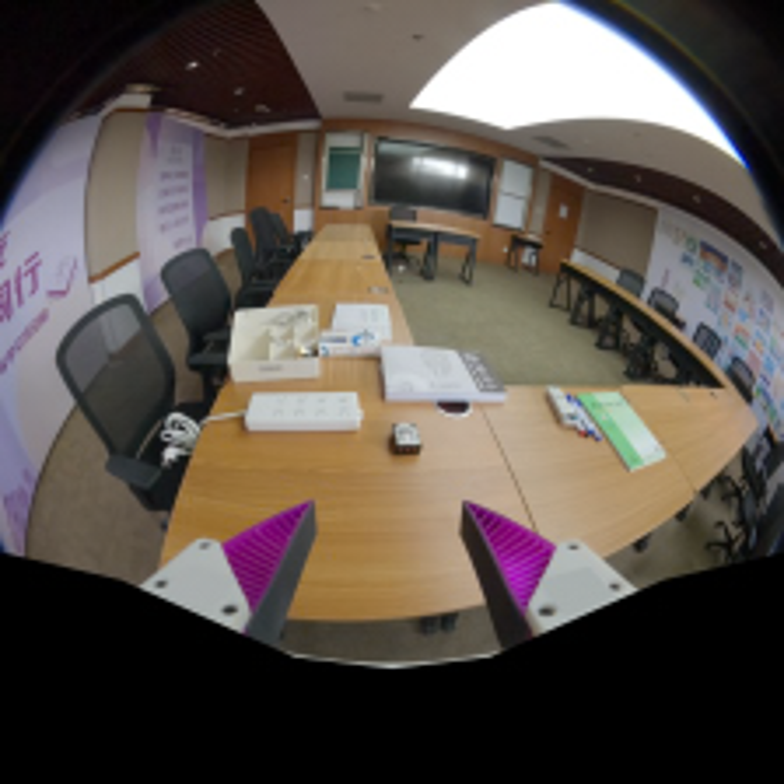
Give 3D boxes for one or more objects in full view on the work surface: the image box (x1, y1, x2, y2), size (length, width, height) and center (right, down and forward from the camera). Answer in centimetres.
- white power strip: [245, 392, 364, 430]; [22.1, 7.9, 2.9]; [-16.8, 4.5, 56.9] cm

